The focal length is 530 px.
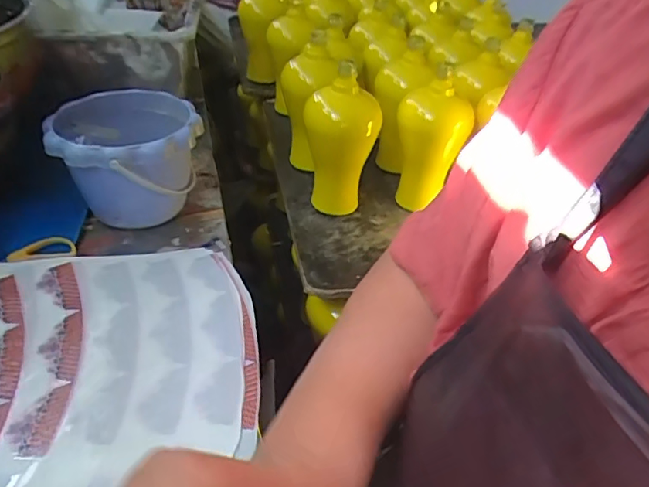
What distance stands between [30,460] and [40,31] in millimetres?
584

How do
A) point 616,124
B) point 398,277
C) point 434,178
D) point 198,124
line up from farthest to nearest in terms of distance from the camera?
point 434,178 > point 198,124 > point 398,277 > point 616,124

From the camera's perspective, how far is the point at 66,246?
0.546m

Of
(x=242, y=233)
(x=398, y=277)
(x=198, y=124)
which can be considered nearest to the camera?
(x=398, y=277)

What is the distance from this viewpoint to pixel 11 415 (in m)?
0.401

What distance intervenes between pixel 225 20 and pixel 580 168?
7.488ft

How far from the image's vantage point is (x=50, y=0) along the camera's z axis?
27.15 inches

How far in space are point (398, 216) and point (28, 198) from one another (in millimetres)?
499

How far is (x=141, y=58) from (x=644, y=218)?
727mm

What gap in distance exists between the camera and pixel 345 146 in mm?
695

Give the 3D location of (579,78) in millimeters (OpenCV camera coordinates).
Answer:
(106, -68, 219)

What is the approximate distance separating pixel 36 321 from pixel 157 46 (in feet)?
1.426

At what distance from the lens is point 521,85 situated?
24.8 centimetres

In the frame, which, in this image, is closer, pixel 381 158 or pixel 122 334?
pixel 122 334

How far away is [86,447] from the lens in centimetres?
37.9

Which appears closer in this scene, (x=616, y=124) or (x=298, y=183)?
(x=616, y=124)

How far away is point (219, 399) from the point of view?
0.420 metres

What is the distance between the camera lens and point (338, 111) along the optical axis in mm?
676

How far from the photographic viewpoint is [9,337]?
460mm

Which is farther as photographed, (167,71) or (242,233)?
(242,233)

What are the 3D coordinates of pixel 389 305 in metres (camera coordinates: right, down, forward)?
(0.043, 0.041, 0.349)

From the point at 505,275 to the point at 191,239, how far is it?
1.375 feet

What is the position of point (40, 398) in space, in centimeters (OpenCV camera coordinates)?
(-22.2, 12.1, 41.4)
